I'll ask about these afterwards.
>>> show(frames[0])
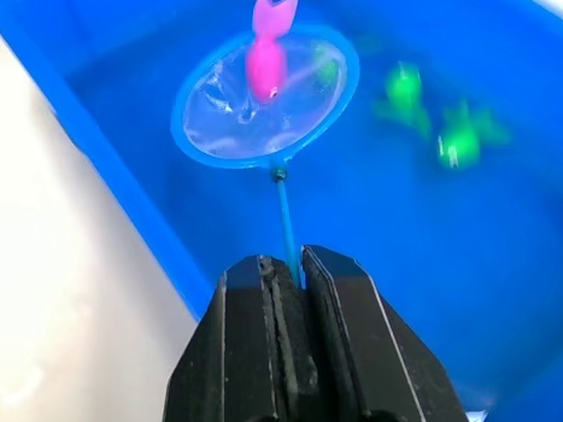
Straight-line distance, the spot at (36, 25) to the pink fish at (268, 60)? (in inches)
About 5.9in
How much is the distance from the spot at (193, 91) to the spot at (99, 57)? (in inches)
About 4.7in
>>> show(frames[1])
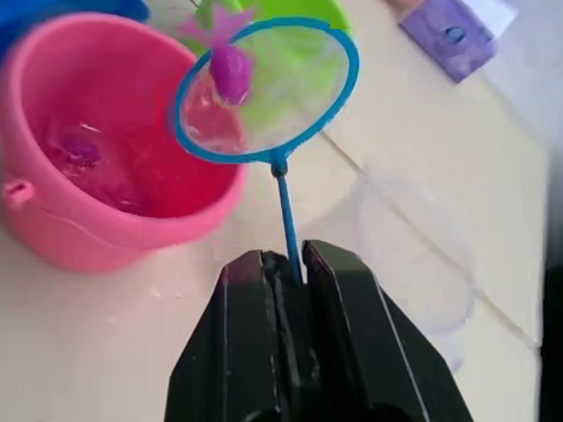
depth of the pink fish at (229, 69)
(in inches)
About 7.2in
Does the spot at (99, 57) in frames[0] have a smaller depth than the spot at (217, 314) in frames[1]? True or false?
False
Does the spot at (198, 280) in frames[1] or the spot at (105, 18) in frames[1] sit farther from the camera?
The spot at (198, 280) in frames[1]
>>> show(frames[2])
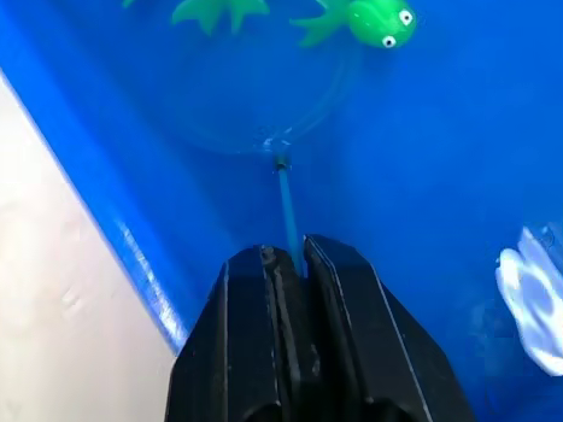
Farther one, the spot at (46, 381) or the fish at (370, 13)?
The spot at (46, 381)
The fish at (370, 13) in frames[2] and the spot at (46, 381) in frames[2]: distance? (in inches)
About 7.2in
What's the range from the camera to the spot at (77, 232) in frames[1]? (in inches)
About 7.7in
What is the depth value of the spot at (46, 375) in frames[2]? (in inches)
About 7.3in
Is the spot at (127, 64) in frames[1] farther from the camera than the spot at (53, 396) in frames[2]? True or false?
True
